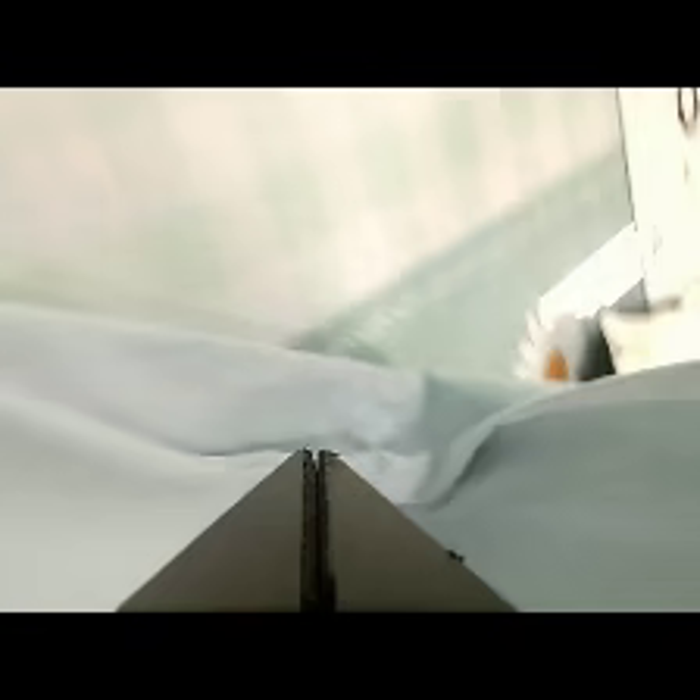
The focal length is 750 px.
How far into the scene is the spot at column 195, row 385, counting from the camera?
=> 357mm
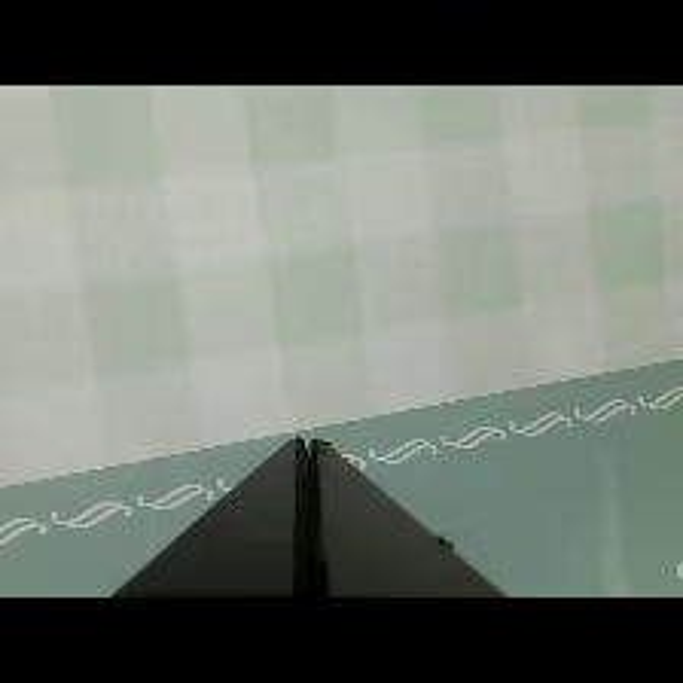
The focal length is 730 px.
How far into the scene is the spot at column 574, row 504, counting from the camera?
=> 362mm
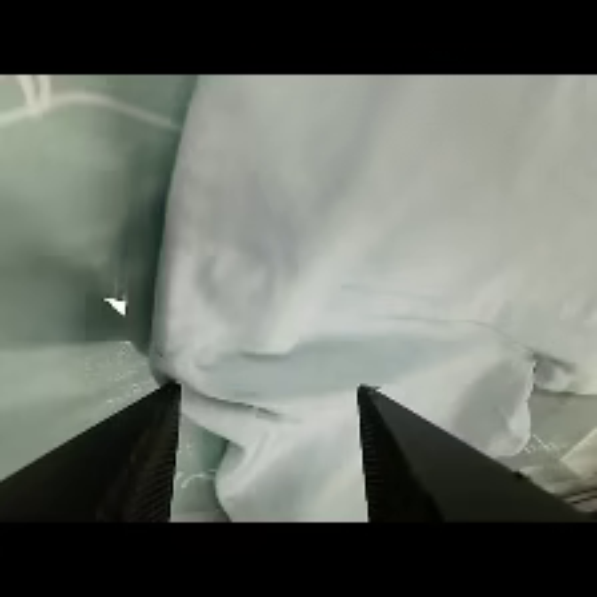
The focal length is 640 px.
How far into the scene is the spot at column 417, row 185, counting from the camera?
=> 206mm
